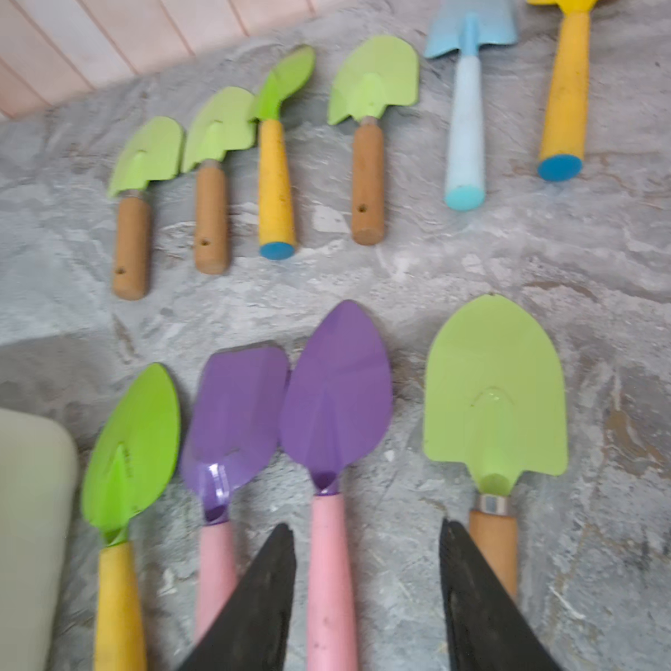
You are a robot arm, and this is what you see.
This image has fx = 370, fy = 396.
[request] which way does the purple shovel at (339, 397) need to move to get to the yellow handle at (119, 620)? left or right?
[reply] left
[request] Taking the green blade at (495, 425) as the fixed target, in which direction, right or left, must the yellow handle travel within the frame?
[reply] right
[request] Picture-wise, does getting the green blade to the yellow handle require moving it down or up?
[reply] down
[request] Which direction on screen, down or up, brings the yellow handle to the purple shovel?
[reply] up
